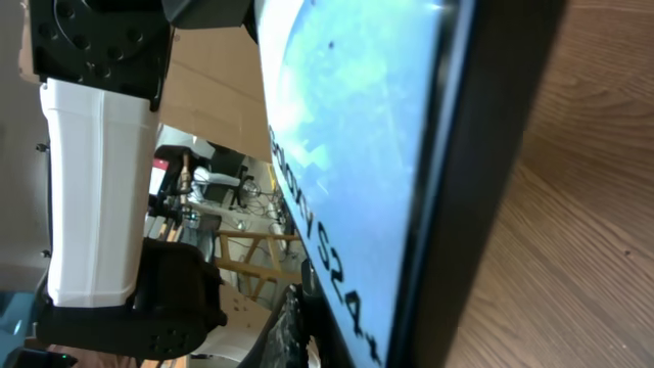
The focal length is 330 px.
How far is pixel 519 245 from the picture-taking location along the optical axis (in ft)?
1.390

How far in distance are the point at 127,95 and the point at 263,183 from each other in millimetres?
3202

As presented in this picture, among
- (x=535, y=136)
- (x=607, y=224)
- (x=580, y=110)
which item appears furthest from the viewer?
(x=535, y=136)

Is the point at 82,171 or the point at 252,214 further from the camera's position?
the point at 252,214

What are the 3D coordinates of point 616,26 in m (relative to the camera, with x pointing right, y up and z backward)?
(0.359, 0.192, -0.403)

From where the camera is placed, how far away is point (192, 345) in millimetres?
293

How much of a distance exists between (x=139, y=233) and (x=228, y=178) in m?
3.438

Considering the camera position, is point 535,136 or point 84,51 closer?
point 84,51

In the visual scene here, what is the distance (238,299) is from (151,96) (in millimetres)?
249

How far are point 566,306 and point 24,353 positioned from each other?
20.05 inches

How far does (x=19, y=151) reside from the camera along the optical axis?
10.196ft

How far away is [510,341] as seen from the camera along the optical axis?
1.317 ft

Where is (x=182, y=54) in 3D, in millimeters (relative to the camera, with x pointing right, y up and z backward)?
(-295, 266, -687)

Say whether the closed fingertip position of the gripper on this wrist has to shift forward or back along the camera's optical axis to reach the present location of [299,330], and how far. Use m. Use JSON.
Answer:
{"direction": "back", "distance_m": 0.028}

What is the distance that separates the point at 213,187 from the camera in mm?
3549

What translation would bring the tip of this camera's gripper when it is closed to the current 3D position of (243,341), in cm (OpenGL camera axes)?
(-8.4, -13.2, -24.9)

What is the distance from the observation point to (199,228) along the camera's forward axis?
2251 millimetres

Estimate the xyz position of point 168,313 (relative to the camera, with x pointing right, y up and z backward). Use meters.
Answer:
(-0.130, -0.109, -0.274)

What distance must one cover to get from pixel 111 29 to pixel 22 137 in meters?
3.960

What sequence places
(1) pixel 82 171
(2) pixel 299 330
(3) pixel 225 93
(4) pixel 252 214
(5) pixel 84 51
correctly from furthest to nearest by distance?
(4) pixel 252 214
(3) pixel 225 93
(1) pixel 82 171
(5) pixel 84 51
(2) pixel 299 330

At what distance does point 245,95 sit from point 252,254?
181.7 centimetres

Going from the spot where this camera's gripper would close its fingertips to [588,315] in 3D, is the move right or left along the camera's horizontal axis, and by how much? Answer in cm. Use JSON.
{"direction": "right", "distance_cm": 27.9}

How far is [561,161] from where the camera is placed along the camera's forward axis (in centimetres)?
41.1

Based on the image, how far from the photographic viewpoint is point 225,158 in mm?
3634

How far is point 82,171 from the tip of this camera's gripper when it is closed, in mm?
186

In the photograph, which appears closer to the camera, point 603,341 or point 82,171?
point 82,171

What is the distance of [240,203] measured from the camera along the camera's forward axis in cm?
359.5
